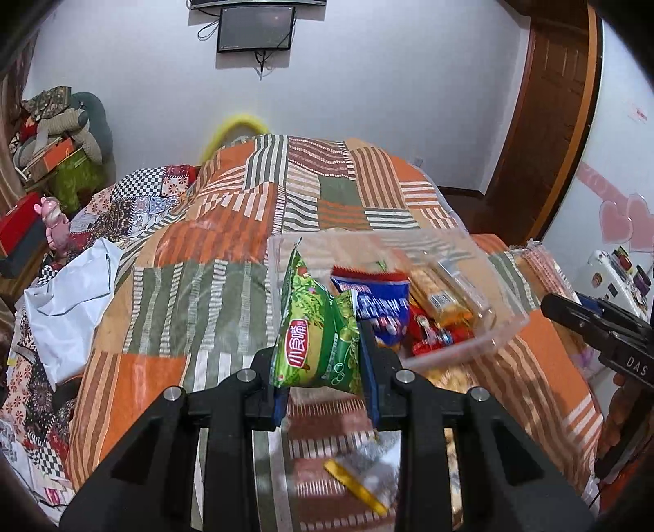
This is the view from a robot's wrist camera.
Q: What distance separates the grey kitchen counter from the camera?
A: not found
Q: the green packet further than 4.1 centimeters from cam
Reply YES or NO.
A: YES
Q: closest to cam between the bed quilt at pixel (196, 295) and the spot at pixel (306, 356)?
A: the spot at pixel (306, 356)
